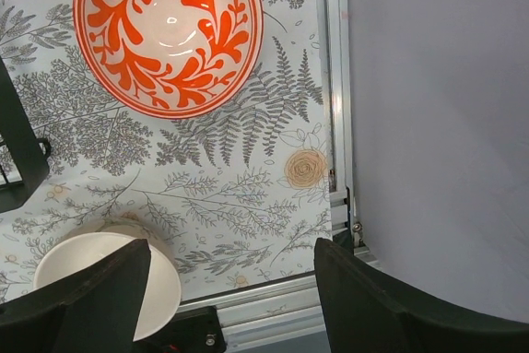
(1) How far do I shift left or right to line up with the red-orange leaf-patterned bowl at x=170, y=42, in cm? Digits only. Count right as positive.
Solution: -4.7
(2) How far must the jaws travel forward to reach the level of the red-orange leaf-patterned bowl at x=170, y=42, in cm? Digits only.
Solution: 17.6
